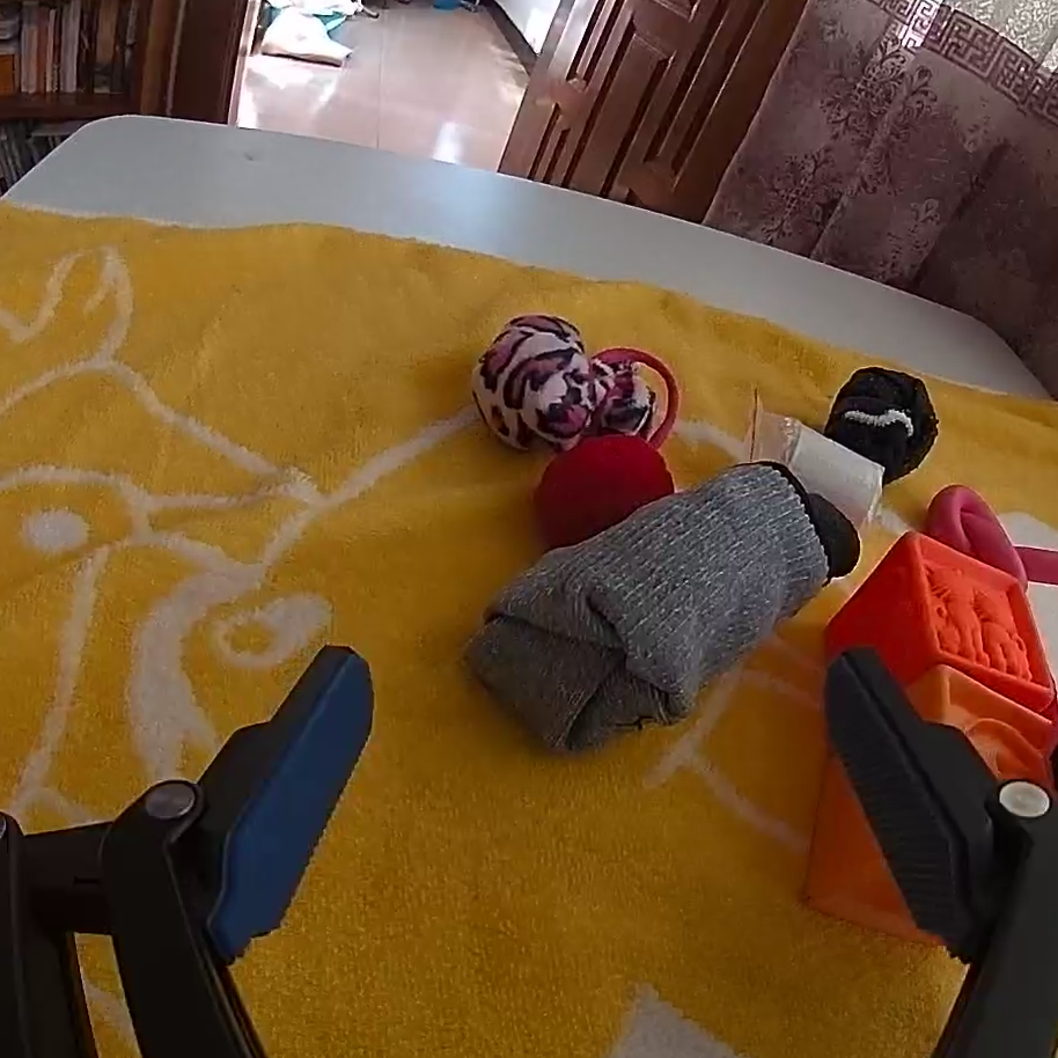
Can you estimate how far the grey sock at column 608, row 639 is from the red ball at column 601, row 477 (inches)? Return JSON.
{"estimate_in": 2.6}
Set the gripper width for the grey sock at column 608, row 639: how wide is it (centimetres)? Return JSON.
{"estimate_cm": 4.4}
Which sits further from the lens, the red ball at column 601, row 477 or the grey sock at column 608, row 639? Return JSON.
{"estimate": "red ball"}
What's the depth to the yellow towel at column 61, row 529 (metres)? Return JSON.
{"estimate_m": 0.156}
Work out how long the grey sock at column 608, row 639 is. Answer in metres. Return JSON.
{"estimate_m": 0.094}
